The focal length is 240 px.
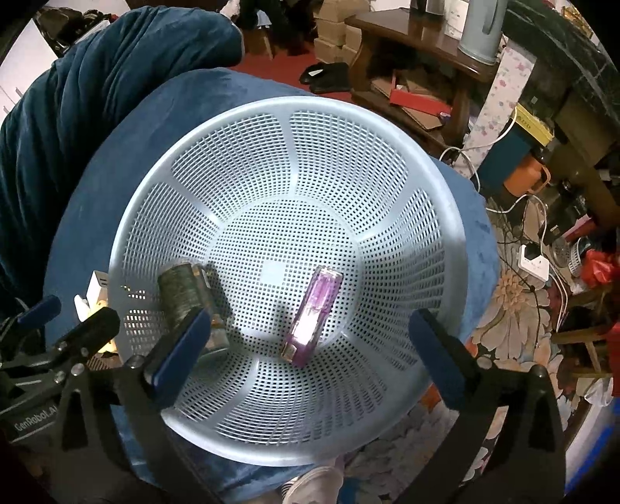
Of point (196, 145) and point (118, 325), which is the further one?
point (196, 145)

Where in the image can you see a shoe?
[313,480]

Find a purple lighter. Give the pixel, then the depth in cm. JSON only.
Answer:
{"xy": [313, 314], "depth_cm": 16.9}

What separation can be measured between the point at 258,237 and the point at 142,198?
115 mm

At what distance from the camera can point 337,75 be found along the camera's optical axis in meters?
0.936

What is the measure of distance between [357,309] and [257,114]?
0.590ft

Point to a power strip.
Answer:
(534,264)

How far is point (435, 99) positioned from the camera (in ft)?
2.146

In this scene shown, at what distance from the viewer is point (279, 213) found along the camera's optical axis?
211 millimetres

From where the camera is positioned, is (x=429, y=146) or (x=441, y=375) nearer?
(x=441, y=375)

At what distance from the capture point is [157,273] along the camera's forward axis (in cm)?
18.8

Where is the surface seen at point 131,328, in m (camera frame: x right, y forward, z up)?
(-0.136, 0.142, -0.064)

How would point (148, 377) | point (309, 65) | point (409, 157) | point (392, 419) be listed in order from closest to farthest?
point (148, 377), point (392, 419), point (409, 157), point (309, 65)

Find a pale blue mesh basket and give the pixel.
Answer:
(128, 216)

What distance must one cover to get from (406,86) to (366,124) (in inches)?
33.32

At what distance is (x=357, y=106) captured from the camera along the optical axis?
0.473 feet

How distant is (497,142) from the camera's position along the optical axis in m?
0.486

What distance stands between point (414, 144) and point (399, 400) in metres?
0.143

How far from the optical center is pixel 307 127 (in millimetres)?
180

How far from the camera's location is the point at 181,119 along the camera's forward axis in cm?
31.2

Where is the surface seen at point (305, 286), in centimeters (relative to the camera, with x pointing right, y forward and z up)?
(0.0, 18.4, -3.0)
